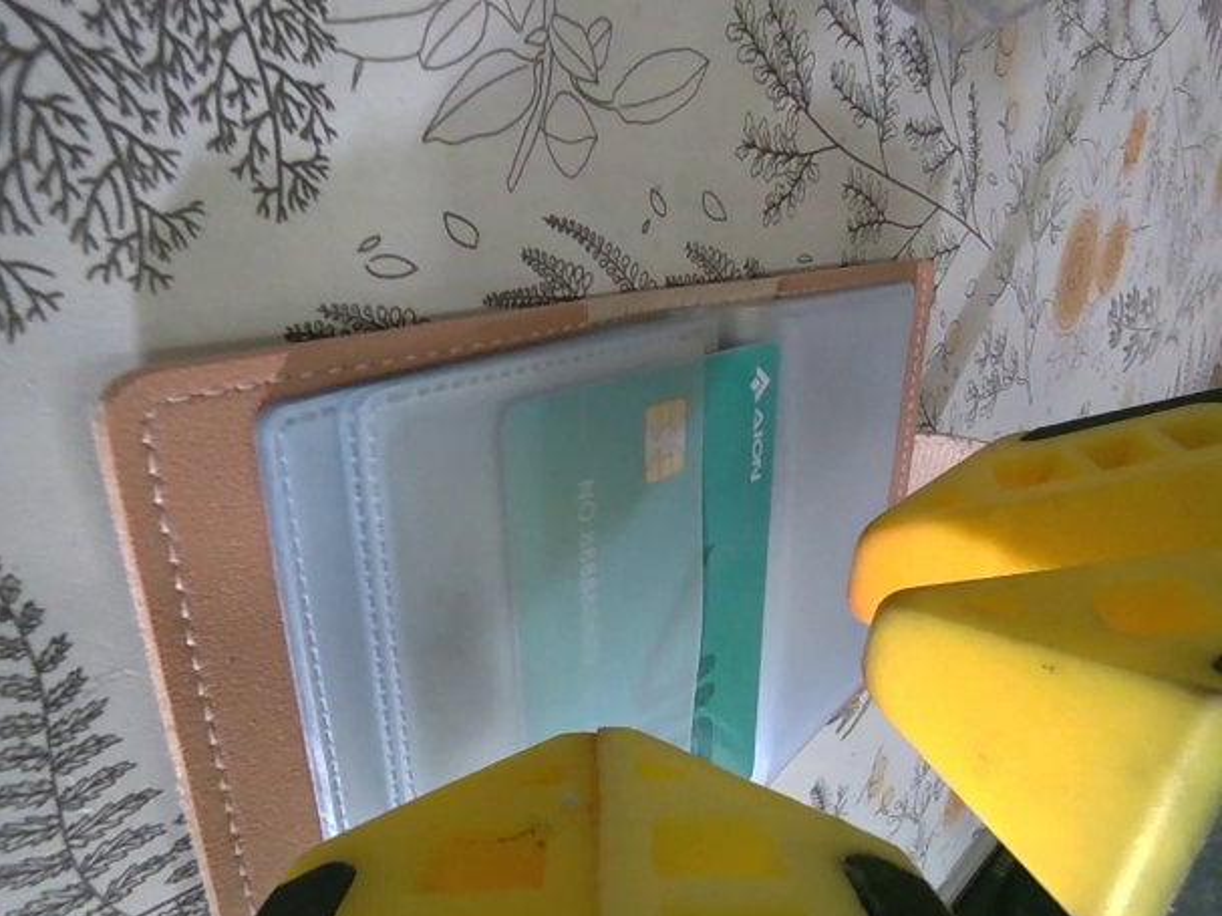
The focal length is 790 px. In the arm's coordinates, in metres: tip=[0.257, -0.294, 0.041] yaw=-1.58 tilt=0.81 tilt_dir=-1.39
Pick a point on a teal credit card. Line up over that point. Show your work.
Teal credit card: pixel (602, 462)
Going straight down, the gripper lands at: (506, 714)
Error right in the image ≈ 0.019 m
Error up in the image ≈ 0.031 m
Image right, in the arm's axes = (cos(yaw), sin(yaw)) = (cos(-1.58), sin(-1.58)) = (-0.009, -1.000)
Image up, in the arm's axes = (-sin(yaw), cos(yaw)) = (1.000, -0.009)
Move = error right · image right + error up · image up = 0.019 · (-0.009, -1.000) + 0.031 · (1.000, -0.009) = (0.031, -0.019) m
New position = tip + move = (0.257, -0.294) + (0.031, -0.019) = (0.288, -0.313) m
Distance to move = √(0.031² + (-0.019)²) = 0.036 m
Lined up already (within 0.02 m)? 0.036 ≥ 0.02, so no
